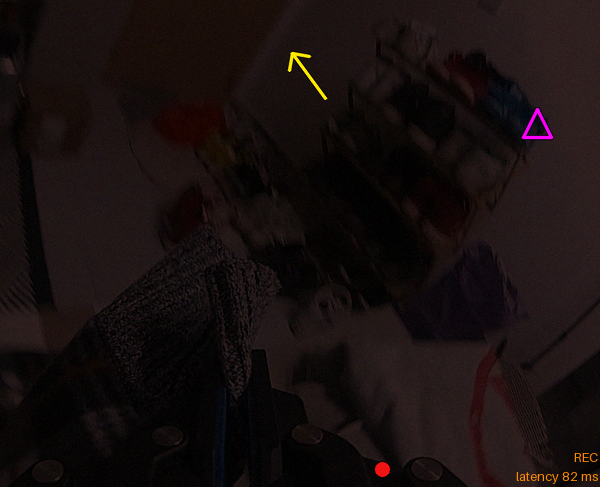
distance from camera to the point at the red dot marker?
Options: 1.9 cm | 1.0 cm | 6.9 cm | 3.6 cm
6.9 cm
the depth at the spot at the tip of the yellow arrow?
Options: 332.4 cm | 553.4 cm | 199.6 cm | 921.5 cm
199.6 cm
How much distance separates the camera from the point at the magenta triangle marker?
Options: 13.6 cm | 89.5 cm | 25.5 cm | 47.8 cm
89.5 cm
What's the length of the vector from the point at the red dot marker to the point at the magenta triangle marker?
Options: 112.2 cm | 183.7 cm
112.2 cm
